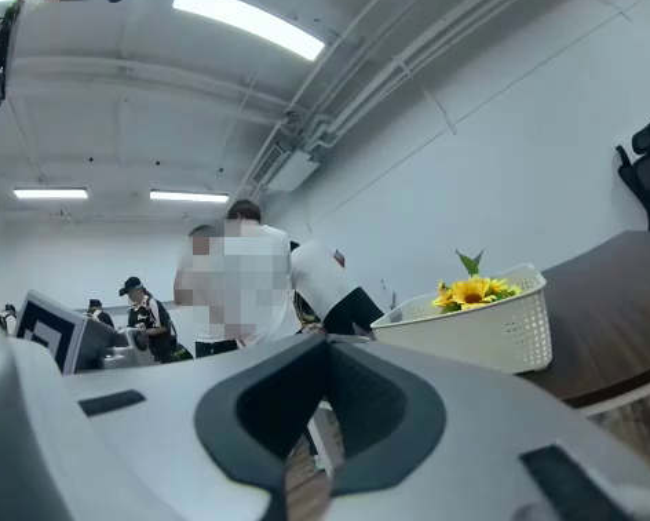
Depth check: which is nearer the camera, the point at (186, 226) or the point at (417, 215)? point at (417, 215)
Depth check: which is nearer the camera, the point at (145, 156) or the point at (463, 313)? point at (463, 313)
Depth check: which is nearer the camera, the point at (361, 120) or the point at (499, 98)? point at (499, 98)
